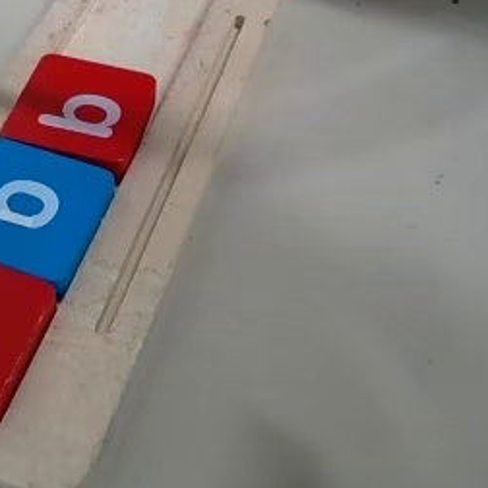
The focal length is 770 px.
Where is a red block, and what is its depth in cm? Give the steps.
Position in the image: (84, 111)
Edges: (26, 86), (143, 132)
Apparent size = √((143 − 26)² + (132 − 86)²) = 126 px
Actual size ≈ 3.2 cm
Distance from the camera = focal length × actual size / apparent size = 770 × 3.2 / 126 = 19.6 cm
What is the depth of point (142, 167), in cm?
18.3
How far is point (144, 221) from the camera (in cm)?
17.3
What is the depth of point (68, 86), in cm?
19.2
